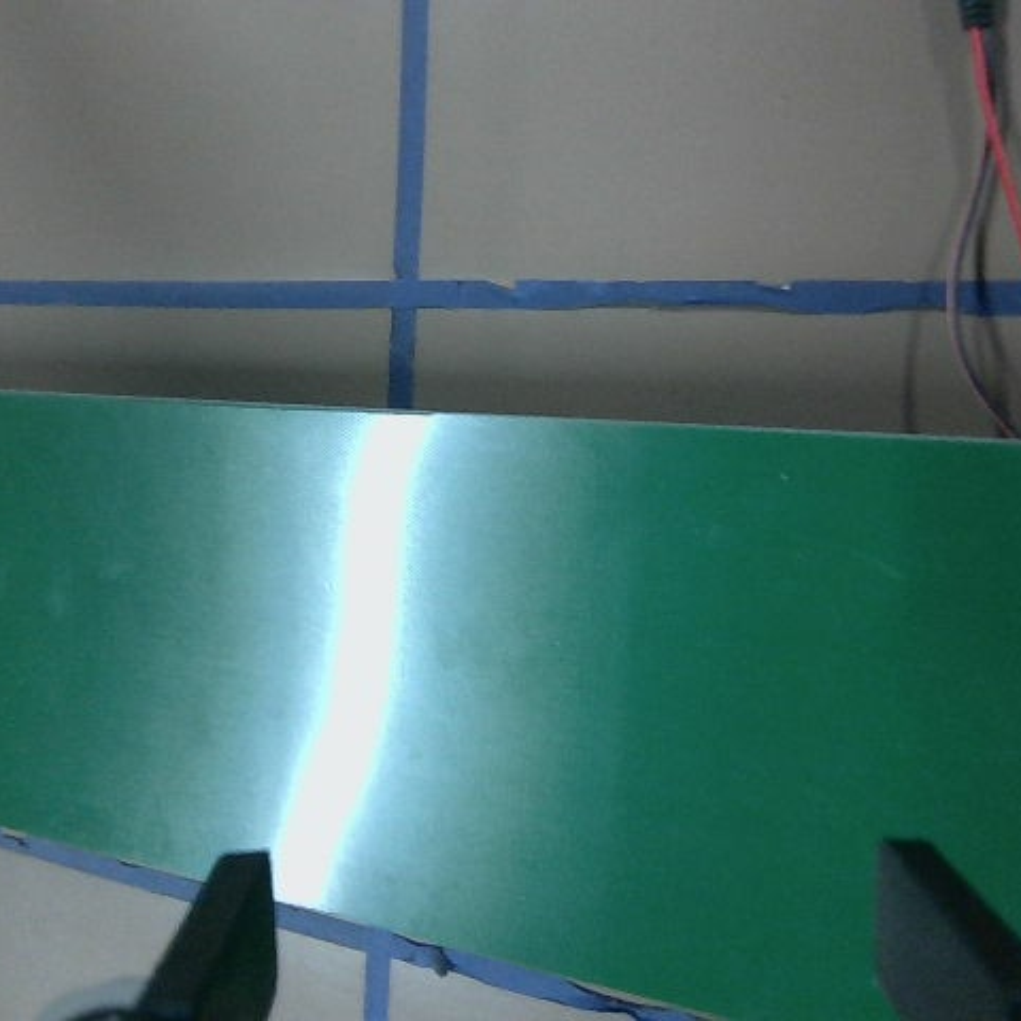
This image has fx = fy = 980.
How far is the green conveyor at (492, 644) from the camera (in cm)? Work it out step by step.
True span ≈ 14.7 cm
Opposite edges: (478, 951), (504, 419)
Span in pixels = √((504 - 478)² + (951 - 419)²) = 533 px
Distance = focal length × true span / span in pixels = 980 × 14.7 / 533 = 27.0 cm
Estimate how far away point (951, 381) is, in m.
0.28
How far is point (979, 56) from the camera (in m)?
0.28
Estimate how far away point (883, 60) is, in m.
0.29
